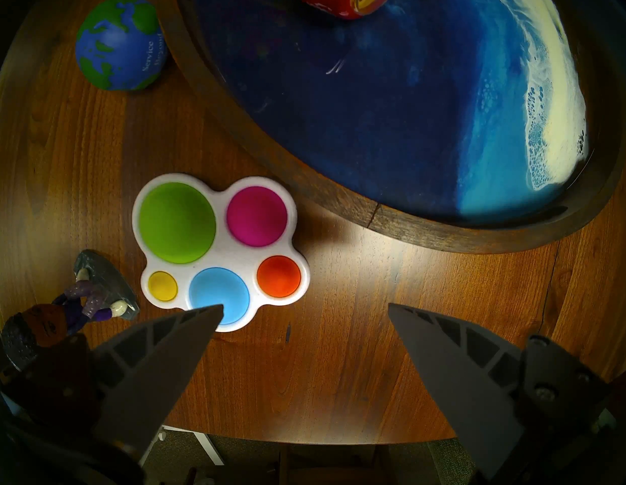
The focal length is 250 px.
What's the depth of the spot at pixel (283, 114) in this frame? A rough figure will do.
Answer:
16 cm
How much distance separates the camera from the spot at pixel (170, 26)? A rough figure will do.
Answer:
11 cm
Checking: how far is the popper seen at (218, 249) from my camera right now? A rough figure will do.
Answer:
18 cm
How far off is the spot at pixel (526, 101) from whoever took this picture? A rough figure will do.
Answer:
15 cm
I need to know which of the spot at pixel (433, 244) and the spot at pixel (402, 463) is farther from the camera.
Answer:
the spot at pixel (402, 463)
checking depth order, the spot at pixel (196, 62) or the spot at pixel (263, 473) nearer the camera?
Answer:
the spot at pixel (196, 62)
In three-dimensional space, how far apart are the spot at pixel (433, 244) and the popper seen at (218, 249)? A rough figure will do.
Answer:
14 cm
